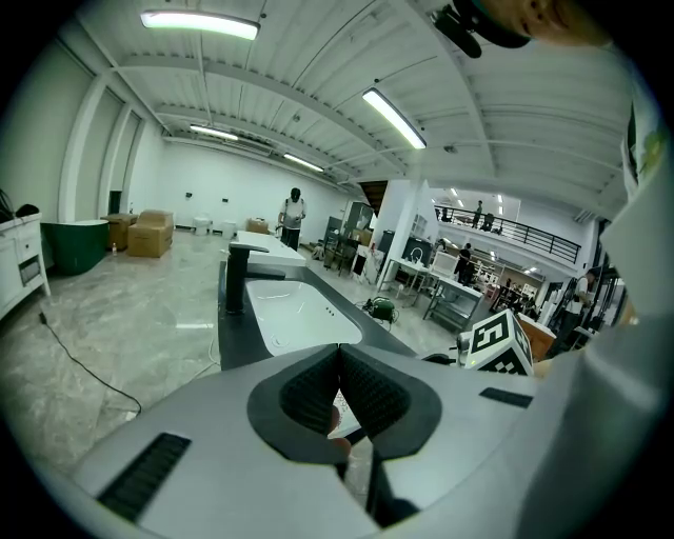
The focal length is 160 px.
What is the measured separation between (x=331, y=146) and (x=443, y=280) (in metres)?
3.953

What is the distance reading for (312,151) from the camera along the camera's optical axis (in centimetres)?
367.0

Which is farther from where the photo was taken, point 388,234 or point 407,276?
point 388,234

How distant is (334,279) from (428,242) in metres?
2.205

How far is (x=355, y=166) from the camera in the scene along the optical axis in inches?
165.56

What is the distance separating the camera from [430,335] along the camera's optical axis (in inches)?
87.46

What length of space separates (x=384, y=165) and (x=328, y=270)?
10.090 ft

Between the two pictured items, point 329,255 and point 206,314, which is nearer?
point 206,314

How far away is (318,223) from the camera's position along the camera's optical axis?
548.8 cm

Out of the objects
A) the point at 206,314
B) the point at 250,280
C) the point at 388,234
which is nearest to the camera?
the point at 250,280

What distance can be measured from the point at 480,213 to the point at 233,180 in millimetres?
7382

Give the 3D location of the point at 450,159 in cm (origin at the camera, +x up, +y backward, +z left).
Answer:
(208.2, -231.3, -212.7)

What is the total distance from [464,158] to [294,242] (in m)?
3.579

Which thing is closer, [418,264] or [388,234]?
[418,264]

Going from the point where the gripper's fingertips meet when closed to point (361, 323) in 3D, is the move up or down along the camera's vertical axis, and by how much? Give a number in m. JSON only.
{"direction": "down", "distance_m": 0.140}

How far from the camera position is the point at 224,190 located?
389.9cm

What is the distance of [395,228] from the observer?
13.268ft

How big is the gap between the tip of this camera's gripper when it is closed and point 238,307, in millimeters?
389

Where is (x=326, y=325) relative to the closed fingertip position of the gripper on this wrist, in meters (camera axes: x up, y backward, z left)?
(-0.160, -0.467, 0.049)

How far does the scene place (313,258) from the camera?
4610 millimetres

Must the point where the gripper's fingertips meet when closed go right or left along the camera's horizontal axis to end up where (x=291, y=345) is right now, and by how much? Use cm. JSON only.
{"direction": "left", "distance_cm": 16.5}

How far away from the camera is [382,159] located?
3302 mm

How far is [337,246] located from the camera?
4.225 m

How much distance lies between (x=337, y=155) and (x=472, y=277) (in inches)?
202.74

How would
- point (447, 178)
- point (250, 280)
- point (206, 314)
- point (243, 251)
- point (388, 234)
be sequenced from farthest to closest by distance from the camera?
point (388, 234) > point (447, 178) > point (206, 314) > point (250, 280) > point (243, 251)

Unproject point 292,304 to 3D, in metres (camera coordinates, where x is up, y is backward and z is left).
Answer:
(-0.153, -0.659, 0.195)

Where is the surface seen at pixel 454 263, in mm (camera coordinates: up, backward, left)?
(104, -2747, -2291)
